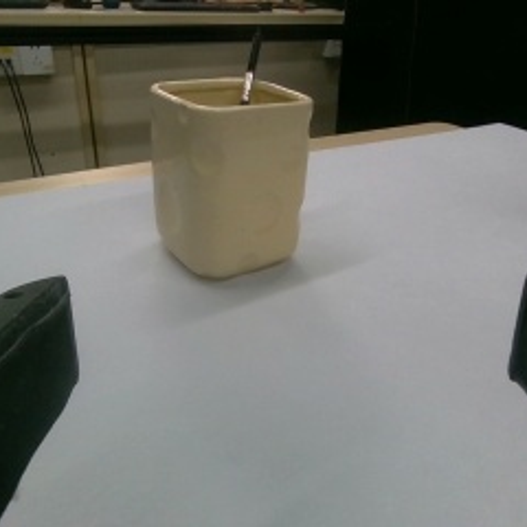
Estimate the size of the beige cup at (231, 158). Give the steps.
Physical size ~ 13.4 cm
Edges: (231, 80), (231, 275)
Size in pixels = 275 - 80 = 195 px
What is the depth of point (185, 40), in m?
1.13
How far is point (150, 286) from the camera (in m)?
0.30
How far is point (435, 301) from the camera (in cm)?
29.9
